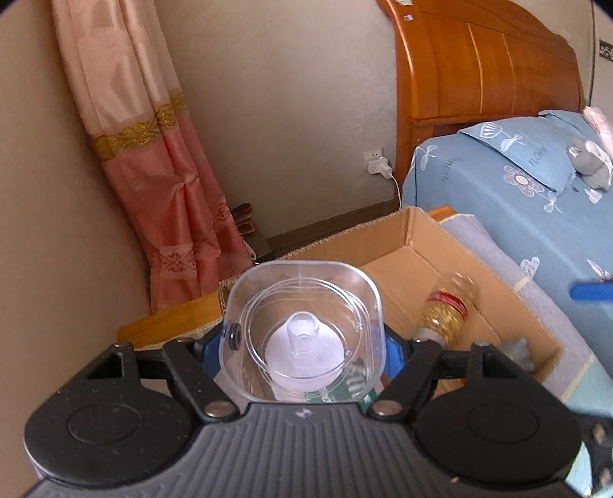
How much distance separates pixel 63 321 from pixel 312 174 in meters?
0.941

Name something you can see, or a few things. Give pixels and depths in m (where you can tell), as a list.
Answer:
- beige wall [290, 114]: 0.873 m
- matching pillow [528, 153]: 0.655 m
- charger [377, 164]: 1.077 m
- grey plush toy [588, 166]
- orange-brown wooden headboard [487, 72]: 0.771 m

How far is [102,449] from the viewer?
38 millimetres

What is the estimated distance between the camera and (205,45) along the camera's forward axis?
0.630 meters

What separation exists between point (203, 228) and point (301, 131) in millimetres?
514

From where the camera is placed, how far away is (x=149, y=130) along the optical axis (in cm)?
45.4

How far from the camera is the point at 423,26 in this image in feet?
2.123

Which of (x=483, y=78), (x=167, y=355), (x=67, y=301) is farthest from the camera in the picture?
(x=483, y=78)

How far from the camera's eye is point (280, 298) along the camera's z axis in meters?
0.132

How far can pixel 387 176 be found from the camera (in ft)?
3.523

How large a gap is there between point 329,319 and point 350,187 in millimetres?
1083

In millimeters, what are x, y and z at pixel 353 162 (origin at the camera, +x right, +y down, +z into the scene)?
(199, -372, 1076)

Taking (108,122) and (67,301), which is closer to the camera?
(67,301)

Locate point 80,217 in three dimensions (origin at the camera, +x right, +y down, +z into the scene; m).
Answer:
(-0.397, -0.070, 0.395)

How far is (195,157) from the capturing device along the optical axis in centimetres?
62.8

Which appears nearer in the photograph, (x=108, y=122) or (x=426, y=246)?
(x=426, y=246)

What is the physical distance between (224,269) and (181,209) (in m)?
0.204

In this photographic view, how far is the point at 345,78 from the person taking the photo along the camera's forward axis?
0.840 metres
